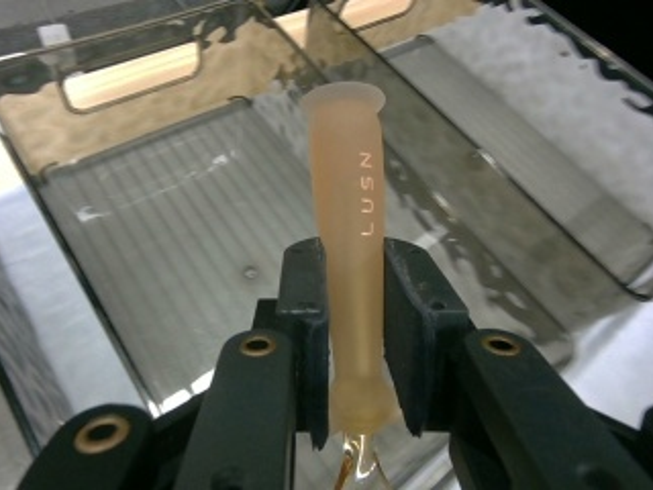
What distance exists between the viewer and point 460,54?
391 mm

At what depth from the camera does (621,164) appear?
32.6 cm

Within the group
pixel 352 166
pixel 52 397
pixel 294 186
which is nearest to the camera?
pixel 352 166

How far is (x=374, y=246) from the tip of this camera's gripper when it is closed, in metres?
0.027

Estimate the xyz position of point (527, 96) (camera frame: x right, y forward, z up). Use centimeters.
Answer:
(16.2, 36.0, 12.0)

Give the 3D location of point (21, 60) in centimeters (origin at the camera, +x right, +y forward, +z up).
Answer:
(-15.0, 21.2, 9.1)

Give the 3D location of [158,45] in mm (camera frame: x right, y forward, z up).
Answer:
(-98, 254, 116)

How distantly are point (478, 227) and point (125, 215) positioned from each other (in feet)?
0.680

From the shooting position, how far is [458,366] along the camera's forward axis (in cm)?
7.1

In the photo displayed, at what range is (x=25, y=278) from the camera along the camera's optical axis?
231 millimetres

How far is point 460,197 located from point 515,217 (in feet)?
0.115

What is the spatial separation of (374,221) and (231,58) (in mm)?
244

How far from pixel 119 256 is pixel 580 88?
0.334 m

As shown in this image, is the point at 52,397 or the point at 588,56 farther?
the point at 588,56

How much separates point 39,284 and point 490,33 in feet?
1.206

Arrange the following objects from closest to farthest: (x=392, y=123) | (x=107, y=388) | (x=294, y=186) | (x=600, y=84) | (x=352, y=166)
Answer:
1. (x=352, y=166)
2. (x=107, y=388)
3. (x=392, y=123)
4. (x=294, y=186)
5. (x=600, y=84)

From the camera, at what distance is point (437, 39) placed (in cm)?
40.2

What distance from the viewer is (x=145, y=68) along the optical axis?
261 mm

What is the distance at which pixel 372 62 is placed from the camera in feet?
0.859

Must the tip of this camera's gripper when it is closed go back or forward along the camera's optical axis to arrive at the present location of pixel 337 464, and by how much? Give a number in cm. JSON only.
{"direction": "forward", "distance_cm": 10.0}

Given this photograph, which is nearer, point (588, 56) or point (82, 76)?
point (82, 76)

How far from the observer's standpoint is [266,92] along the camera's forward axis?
0.300 metres

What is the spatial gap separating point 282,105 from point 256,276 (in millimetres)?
116

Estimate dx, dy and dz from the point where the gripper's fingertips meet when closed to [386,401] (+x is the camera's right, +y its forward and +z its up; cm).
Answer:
(0.5, -2.8, -2.2)

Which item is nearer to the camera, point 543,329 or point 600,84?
point 543,329

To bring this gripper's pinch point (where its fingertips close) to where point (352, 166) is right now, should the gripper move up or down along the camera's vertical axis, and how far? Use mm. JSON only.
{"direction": "up", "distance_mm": 23}

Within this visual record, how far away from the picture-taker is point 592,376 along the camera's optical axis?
264 mm
